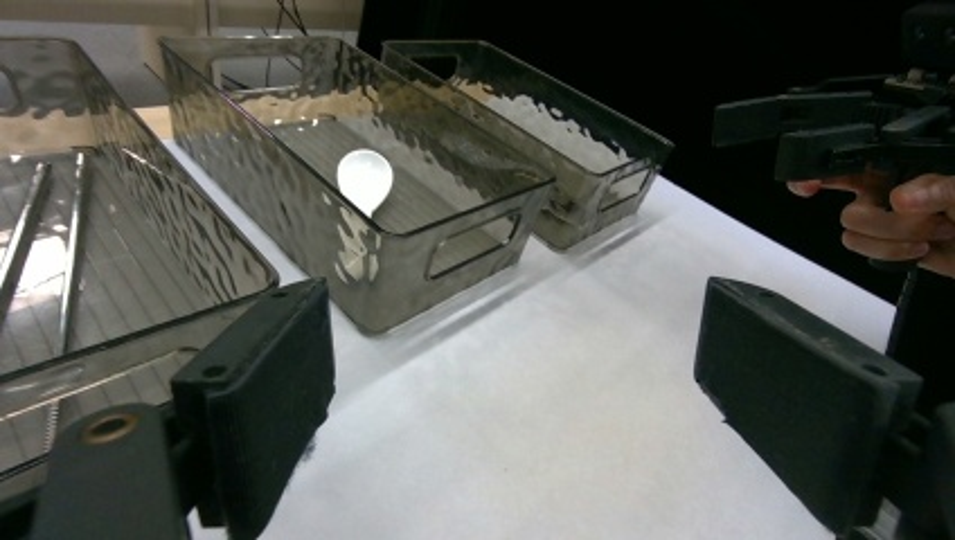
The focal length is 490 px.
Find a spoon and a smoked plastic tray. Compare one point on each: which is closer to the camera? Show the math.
Spoon: pixel (366, 176), depth ≈ 38.1 cm
Smoked plastic tray: pixel (287, 127), depth ≈ 44.6 cm
Depths: 38.1 < 44.6
Closer: spoon
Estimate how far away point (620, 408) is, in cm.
29.6
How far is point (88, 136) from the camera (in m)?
0.338
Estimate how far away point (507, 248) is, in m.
0.347
